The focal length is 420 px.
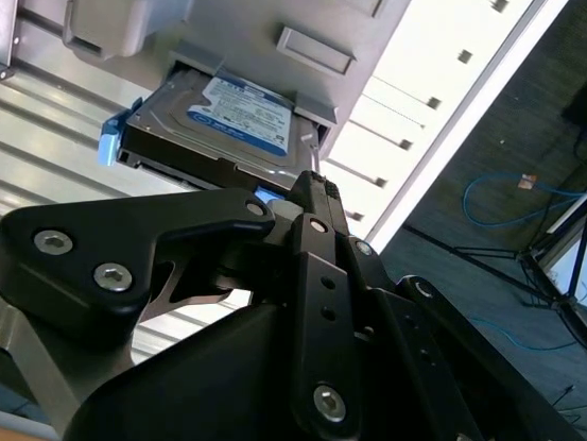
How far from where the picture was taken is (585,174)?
1.266 meters

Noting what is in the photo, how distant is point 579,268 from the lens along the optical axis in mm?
1088

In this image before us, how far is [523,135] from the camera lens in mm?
1220

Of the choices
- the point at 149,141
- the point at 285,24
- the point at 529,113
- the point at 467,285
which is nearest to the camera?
the point at 149,141

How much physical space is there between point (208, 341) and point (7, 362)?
0.041 metres

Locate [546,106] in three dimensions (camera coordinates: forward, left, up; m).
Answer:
(1.174, -0.701, 0.315)

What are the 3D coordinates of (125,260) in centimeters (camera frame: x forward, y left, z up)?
(7.7, 3.1, -0.8)

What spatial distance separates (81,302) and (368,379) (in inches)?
2.14

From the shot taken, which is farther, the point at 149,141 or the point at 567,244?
the point at 567,244

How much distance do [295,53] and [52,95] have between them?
203mm

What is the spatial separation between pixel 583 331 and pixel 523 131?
0.559 m

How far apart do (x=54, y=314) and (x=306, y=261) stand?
5.2 centimetres

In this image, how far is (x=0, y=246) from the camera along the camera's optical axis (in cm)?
7.0

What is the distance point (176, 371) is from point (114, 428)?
0.045 ft

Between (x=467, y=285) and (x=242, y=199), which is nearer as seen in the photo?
(x=242, y=199)

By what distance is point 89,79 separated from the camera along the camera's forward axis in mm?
332

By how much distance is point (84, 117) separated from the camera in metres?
0.348

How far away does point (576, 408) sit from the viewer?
181.9cm

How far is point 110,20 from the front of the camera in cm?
17.9

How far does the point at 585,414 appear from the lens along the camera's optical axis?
6.054ft

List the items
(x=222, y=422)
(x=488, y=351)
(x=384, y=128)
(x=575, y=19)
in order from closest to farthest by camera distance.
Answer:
(x=222, y=422), (x=488, y=351), (x=384, y=128), (x=575, y=19)

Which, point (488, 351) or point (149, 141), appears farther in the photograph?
point (149, 141)

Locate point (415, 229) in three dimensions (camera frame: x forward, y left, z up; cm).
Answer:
(137.0, -39.5, -2.8)
